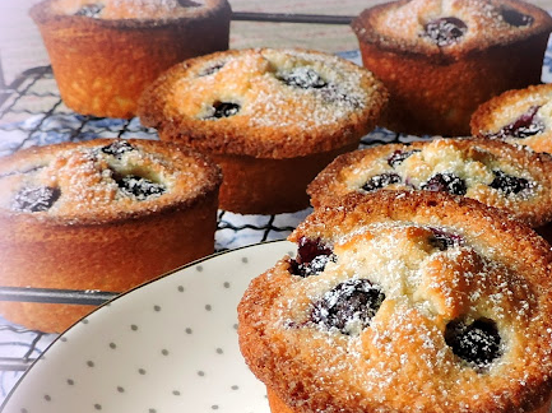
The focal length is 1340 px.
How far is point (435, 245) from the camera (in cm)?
29.1
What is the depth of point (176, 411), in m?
0.310
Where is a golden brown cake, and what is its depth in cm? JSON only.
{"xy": [411, 375], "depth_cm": 26.6}
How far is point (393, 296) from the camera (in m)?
0.278
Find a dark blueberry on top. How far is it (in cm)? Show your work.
Pixel: (348, 306)
Endpoints: (311, 320), (384, 293)
Size in the image = √((384 - 311)² + (320 - 293)²) = 78 px
Actual size ≈ 1.6 cm
Depth = focal length · actual size / size in the image = 1340 · 1.6 / 78 = 27.5 cm
